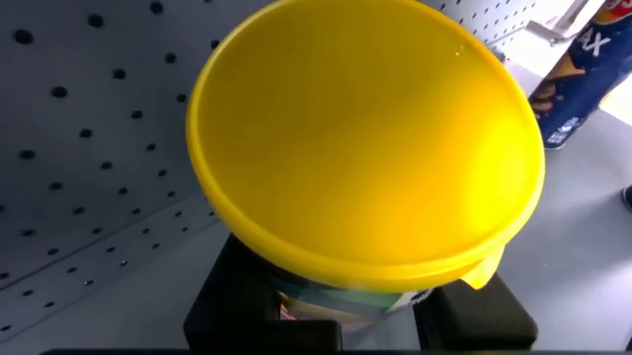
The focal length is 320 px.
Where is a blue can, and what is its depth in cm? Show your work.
Location: (593, 67)
Edge pixels: (565, 54), (608, 91)
Size in the image = √((608 − 565)² + (91 − 54)²) = 57 px
True size ≈ 5.3 cm
Distance from the camera = focal length × true size / size in the image = 320 × 5.3 / 57 = 29.8 cm
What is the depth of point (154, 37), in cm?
18.1
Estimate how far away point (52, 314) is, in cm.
23.6
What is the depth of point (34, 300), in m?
0.224
